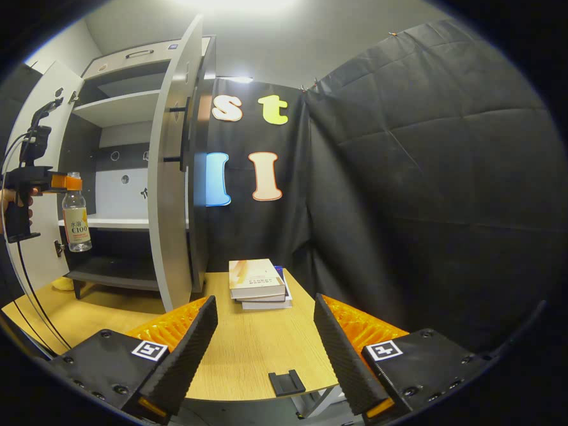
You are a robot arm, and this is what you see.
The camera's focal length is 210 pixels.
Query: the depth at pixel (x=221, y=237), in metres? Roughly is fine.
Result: Approximately 0.96 metres.
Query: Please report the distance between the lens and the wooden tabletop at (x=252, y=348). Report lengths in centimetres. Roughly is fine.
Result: 41 centimetres or so.
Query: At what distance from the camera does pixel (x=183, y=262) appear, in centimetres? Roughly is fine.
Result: It's roughly 41 centimetres from the lens.
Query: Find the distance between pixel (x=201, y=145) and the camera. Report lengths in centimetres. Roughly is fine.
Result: Roughly 59 centimetres.
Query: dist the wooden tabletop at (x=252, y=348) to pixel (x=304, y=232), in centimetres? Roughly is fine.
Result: They're about 84 centimetres apart.
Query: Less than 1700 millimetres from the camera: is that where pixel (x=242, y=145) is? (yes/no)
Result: yes
